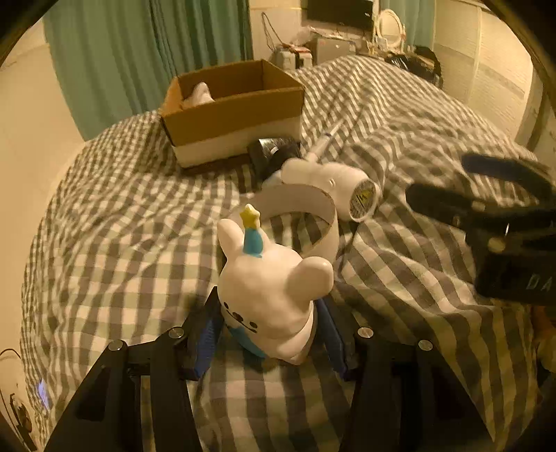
From where the picture was taken, the white rabbit figurine at [271, 281] is about 7.5 centimetres away.
The real-world distance between the cardboard box at [235, 111] and the white rabbit figurine at [271, 281] is approximately 23.1 centimetres.
In this image, the depth of the cardboard box at [235, 111] is roughly 22.6 centimetres.
The depth at the surface at [320, 166] is 17.2 centimetres.
Measured in 3D, the distance from the surface at [430, 150] to the surface at [320, 166] is 12.1 centimetres.
In camera coordinates, the surface at [354, 278] has a depth of 12.9 centimetres.
A string stretched from the surface at [182, 127] to the surface at [354, 278] would measure 25.0 centimetres.
From the camera's viewpoint, the closer of the surface at [430, 150] and the surface at [210, 300] is the surface at [210, 300].
